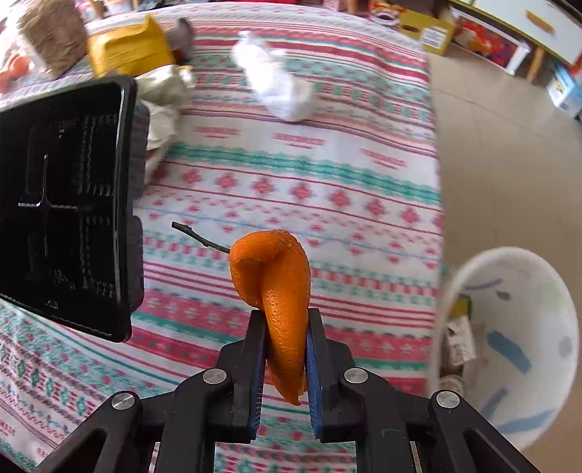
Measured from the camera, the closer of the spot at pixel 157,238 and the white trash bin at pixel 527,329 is the spot at pixel 157,238.
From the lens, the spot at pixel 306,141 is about 23.3 centimeters away.
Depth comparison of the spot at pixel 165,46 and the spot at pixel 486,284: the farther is the spot at pixel 486,284.
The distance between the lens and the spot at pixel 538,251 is 55.2 centimeters.
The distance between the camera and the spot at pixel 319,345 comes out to 7.8 centimeters.
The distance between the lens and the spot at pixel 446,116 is 68.2 centimeters.
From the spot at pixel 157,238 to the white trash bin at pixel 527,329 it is 38.8 centimeters.
